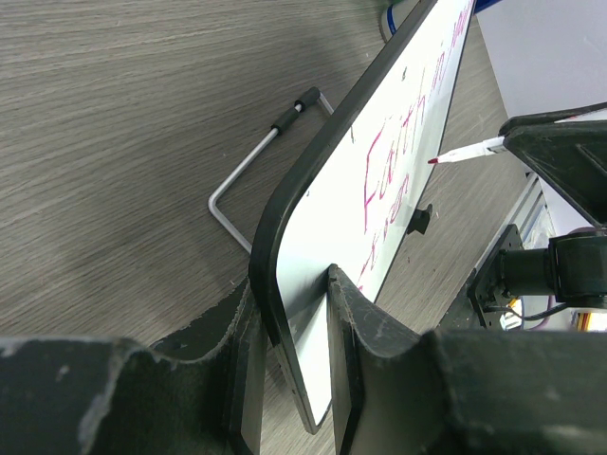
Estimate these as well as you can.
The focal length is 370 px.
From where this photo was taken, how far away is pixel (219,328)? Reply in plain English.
Somewhere near 8.5cm.
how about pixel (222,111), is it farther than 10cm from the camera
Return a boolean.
true
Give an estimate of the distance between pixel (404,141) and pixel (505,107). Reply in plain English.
roughly 58.1cm
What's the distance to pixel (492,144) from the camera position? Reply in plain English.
Pixel (492,144) sits about 23.0cm away.
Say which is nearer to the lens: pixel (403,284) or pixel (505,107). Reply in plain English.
That would be pixel (403,284).
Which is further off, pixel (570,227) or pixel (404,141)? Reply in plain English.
Pixel (570,227).
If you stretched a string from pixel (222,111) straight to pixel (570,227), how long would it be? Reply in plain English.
About 75.9cm, straight-line.
